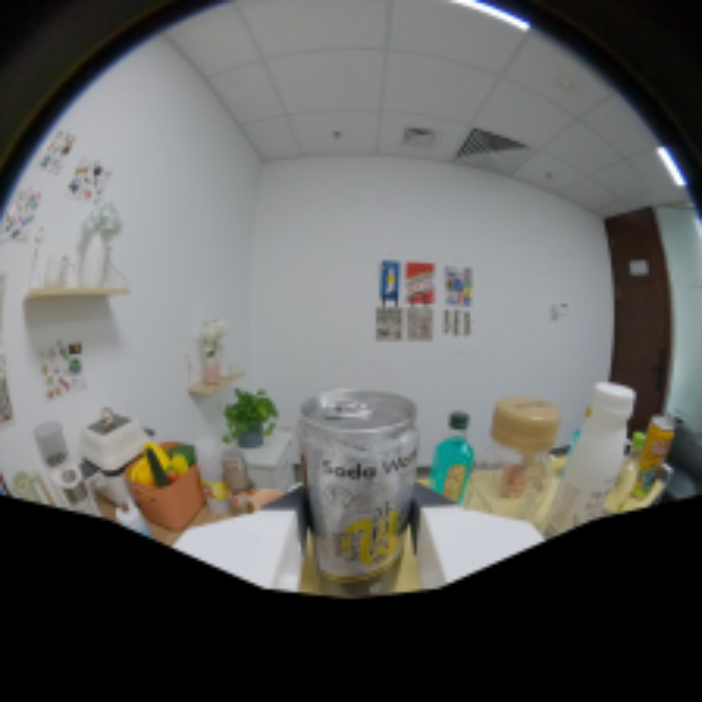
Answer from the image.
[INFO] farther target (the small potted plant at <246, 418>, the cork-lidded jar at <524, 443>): The small potted plant.
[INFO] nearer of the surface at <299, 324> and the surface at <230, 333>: The surface at <230, 333>.
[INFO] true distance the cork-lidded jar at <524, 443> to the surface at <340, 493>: 0.1m.
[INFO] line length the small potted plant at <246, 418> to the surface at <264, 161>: 2.0m.
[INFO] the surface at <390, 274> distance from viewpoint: 1.9m.
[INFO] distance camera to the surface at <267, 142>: 1.5m.
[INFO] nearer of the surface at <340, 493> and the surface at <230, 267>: The surface at <340, 493>.
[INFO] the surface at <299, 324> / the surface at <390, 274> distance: 0.7m.
